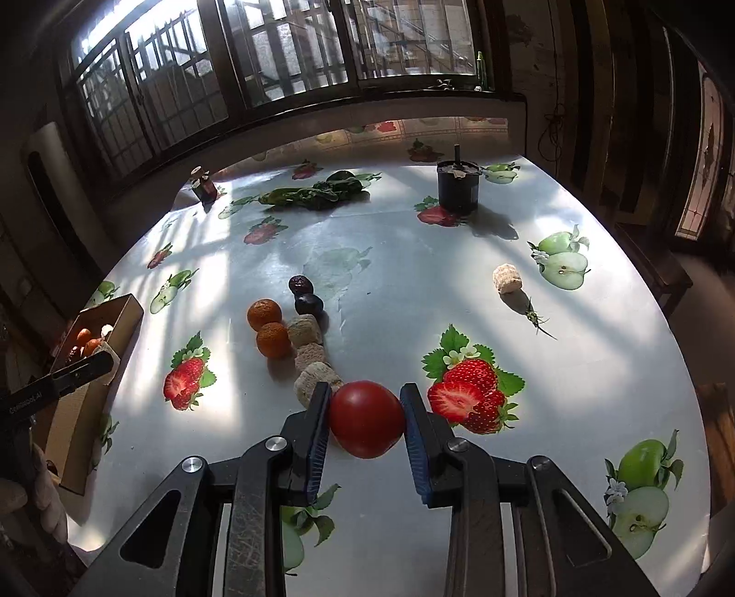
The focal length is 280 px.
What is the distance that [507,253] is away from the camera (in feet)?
0.915

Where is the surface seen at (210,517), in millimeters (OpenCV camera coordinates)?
(-40, 53, 52)

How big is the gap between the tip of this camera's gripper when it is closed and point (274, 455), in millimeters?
66

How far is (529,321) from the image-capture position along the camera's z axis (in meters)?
0.216

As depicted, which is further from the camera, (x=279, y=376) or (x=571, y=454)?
(x=279, y=376)

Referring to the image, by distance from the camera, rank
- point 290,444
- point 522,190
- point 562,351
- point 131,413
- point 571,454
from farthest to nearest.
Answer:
1. point 522,190
2. point 131,413
3. point 562,351
4. point 571,454
5. point 290,444

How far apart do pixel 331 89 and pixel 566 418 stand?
4.758ft

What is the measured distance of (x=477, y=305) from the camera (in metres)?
0.239

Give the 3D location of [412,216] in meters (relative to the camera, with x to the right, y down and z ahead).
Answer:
(0.066, -0.134, 0.358)

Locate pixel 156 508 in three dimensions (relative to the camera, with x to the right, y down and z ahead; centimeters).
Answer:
(-5.1, 4.7, 4.3)

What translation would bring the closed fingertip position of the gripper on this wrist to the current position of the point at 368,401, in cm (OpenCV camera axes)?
(0.1, -0.7, -3.2)

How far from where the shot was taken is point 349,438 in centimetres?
9.7

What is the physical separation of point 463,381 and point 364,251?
0.190 metres

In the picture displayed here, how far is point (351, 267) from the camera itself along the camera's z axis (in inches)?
11.98

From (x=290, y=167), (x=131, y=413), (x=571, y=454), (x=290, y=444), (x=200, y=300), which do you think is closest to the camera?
(x=290, y=444)

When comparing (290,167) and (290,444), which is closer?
(290,444)

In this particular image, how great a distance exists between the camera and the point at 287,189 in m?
0.441

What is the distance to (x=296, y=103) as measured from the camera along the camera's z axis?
1049 mm

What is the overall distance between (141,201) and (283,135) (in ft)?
3.597

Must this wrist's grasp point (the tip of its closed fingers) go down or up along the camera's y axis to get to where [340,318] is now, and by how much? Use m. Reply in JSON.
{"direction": "up", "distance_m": 0.036}

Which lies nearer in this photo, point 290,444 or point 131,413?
point 290,444

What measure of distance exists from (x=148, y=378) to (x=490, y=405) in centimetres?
34.3

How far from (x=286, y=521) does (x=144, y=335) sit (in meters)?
0.311

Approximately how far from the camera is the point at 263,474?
6.1 cm

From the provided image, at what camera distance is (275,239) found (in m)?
0.381

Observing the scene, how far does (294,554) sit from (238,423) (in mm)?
113

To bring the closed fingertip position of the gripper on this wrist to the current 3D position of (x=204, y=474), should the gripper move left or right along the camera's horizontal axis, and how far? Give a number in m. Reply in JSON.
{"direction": "left", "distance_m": 0.044}
